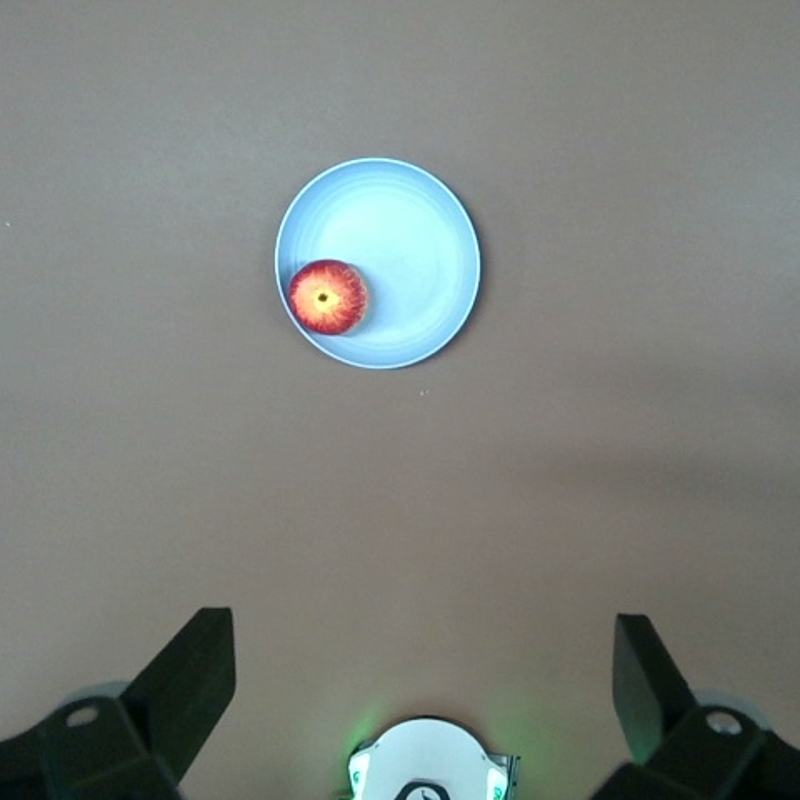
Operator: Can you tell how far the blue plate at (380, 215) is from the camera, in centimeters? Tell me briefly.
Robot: In this image, the depth of the blue plate at (380, 215) is roughly 62.5 cm.
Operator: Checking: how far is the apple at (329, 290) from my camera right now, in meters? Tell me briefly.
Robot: The estimated depth of the apple at (329, 290) from the camera is 0.587 m.
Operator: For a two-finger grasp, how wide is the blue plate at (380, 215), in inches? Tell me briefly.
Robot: The true width of the blue plate at (380, 215) is 7.7 in.
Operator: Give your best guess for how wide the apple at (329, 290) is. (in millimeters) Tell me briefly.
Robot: The span of the apple at (329, 290) from edge to edge is 70 mm.
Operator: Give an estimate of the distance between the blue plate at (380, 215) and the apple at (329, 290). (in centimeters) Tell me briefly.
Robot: The blue plate at (380, 215) and the apple at (329, 290) are 9.8 cm apart.
